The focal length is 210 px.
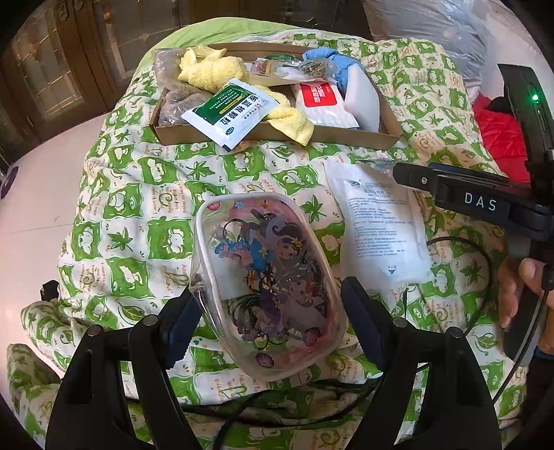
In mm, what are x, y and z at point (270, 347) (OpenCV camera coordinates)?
(-2, 57, 89)

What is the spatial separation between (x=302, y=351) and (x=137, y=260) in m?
0.143

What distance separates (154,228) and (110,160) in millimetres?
117

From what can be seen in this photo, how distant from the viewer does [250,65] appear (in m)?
0.265

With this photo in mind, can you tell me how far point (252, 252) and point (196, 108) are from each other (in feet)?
0.532

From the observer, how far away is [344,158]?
0.750 feet

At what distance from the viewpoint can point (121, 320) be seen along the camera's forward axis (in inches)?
4.69

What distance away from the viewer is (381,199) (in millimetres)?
204

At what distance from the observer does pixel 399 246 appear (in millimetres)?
183

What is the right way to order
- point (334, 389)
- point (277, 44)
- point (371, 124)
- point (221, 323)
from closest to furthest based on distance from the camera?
point (221, 323)
point (334, 389)
point (371, 124)
point (277, 44)

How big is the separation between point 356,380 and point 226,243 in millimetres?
158

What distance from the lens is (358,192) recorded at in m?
0.204

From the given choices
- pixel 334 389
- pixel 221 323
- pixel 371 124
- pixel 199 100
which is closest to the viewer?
pixel 221 323

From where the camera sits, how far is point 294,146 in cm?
23.0

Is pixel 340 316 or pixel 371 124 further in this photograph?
pixel 371 124

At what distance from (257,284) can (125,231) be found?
139mm

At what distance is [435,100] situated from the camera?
8.73 inches

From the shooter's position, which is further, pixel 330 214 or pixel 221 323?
pixel 330 214

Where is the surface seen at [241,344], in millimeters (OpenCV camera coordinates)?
(-15, 54, 86)

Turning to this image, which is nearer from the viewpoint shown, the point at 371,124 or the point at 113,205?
the point at 113,205

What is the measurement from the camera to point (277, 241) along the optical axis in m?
0.110

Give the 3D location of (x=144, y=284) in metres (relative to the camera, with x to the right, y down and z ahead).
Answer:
(-0.101, 0.045, 0.140)

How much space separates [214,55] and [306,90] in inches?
5.12
